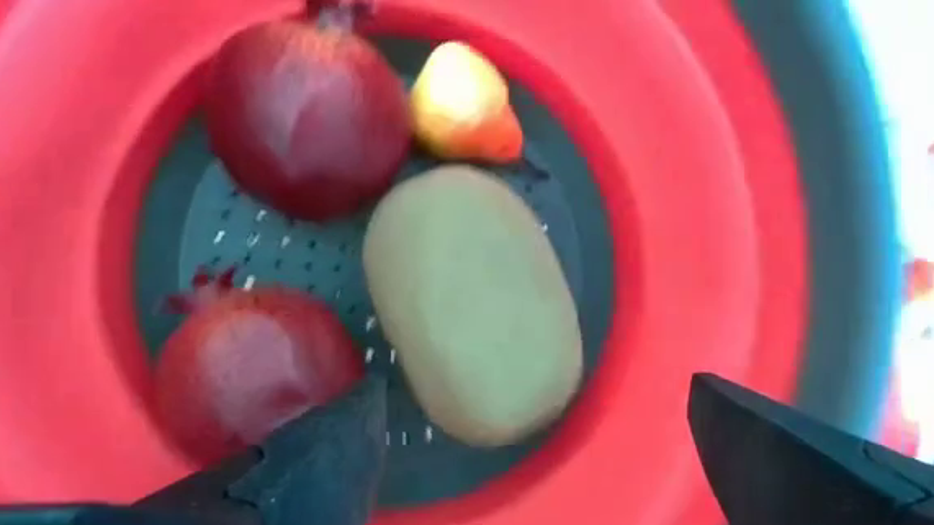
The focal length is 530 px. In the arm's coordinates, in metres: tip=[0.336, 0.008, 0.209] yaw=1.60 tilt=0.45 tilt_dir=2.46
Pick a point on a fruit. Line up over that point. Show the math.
Fruit: at (467, 280)
Where the gripper would land: (512, 381)
Error right in the image ≈ -0.010 m
Error up in the image ≈ 0.023 m
Image right, in the arm's axes = (cos(yaw), sin(yaw)) = (cos(1.60), sin(1.60)) = (-0.029, 1.000)
Image up, in the arm's axes = (-sin(yaw), cos(yaw)) = (-1.000, -0.029)
Move = error right × image right + error up × image up = -0.010 × (-0.029, 1.000) + 0.023 × (-1.000, -0.029) = (-0.023, -0.011) m
Target = tip + move = (0.336, 0.008) + (-0.023, -0.011) = (0.313, -0.003) m
Distance to move = √((-0.023)² + (-0.011)²) = 0.025 m
Lined up before moving (within 0.02 m)? 0.025 ≥ 0.02, so no
